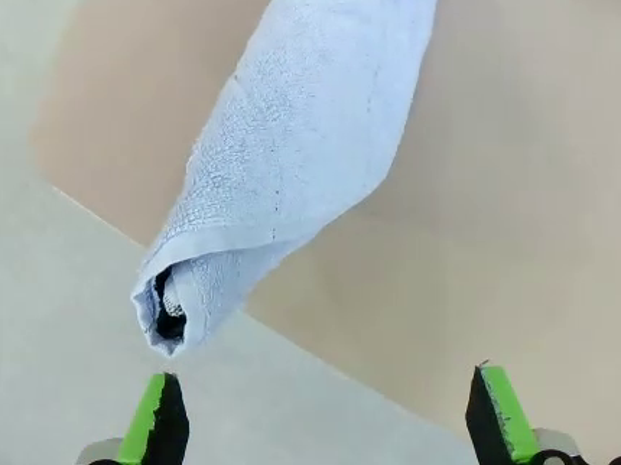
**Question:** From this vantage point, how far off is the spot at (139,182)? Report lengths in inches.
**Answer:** Roughly 14.1 inches

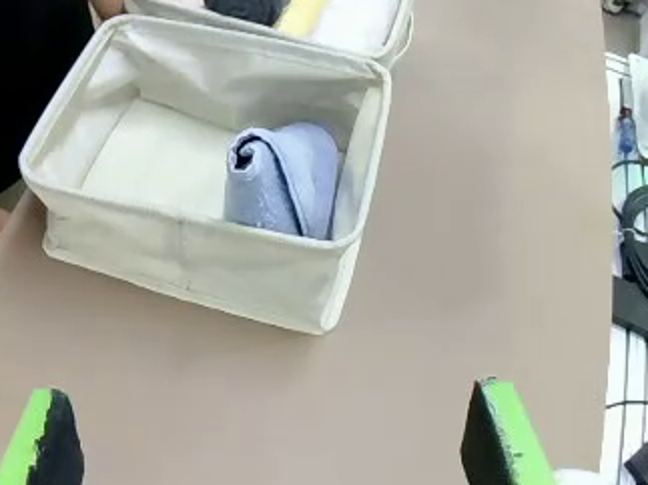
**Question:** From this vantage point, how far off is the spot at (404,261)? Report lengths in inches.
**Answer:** Roughly 27.5 inches

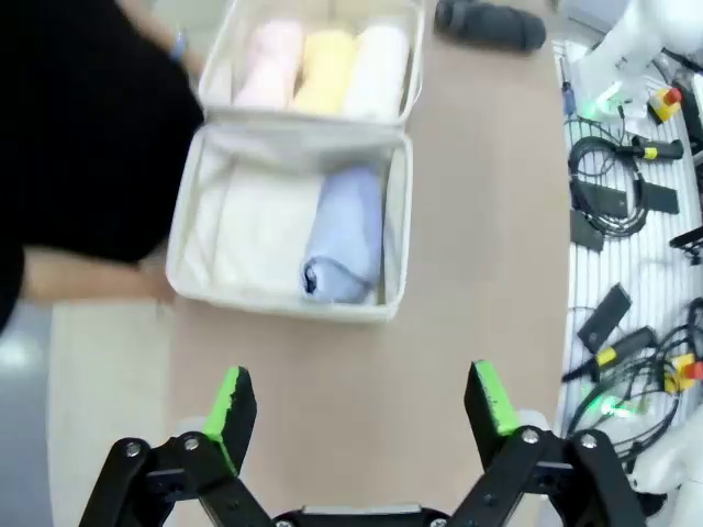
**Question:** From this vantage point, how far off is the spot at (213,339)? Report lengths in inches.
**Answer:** Roughly 21.7 inches

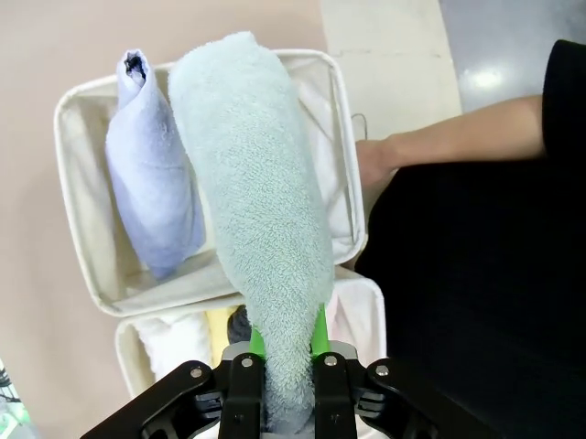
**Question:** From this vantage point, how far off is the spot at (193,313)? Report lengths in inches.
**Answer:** Roughly 11.7 inches

